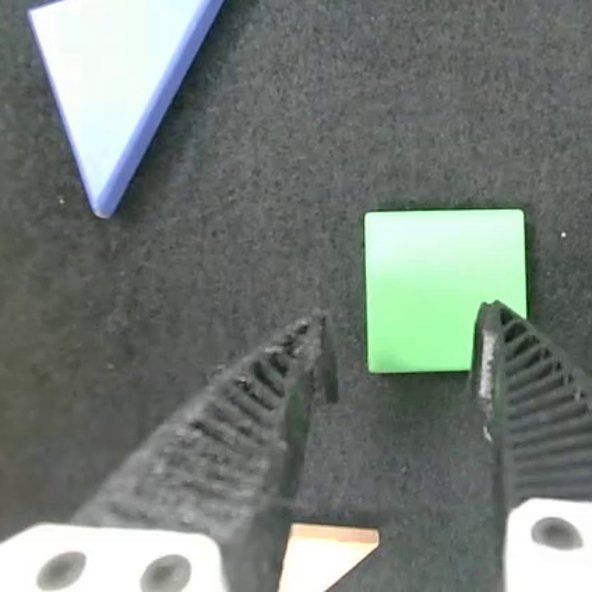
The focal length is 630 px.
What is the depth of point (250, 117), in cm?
14.9
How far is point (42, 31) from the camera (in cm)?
14.0
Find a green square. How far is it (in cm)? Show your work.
Location: (446, 288)
Edge pixels: (444, 209), (447, 372)
Apparent size = sqrt((447 - 444)**2 + (372 - 209)**2) = 163 px
Physical size ~ 3.6 cm
Distance = focal length * physical size / apparent size = 630 * 3.6 / 163 = 13.9 cm
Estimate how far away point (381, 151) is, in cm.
14.9
